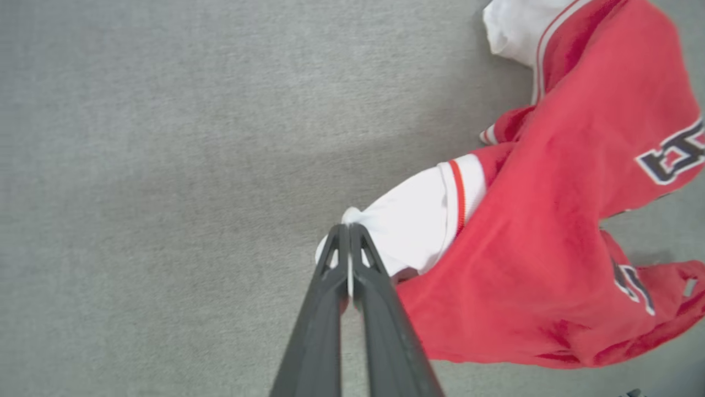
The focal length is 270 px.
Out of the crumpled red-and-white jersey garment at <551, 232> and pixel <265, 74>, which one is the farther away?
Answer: pixel <265, 74>
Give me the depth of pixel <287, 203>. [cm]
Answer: 18.4 cm
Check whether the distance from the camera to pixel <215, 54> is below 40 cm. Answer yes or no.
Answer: yes
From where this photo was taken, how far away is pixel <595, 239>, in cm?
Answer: 12.3 cm
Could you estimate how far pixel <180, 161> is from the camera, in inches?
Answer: 7.0 in
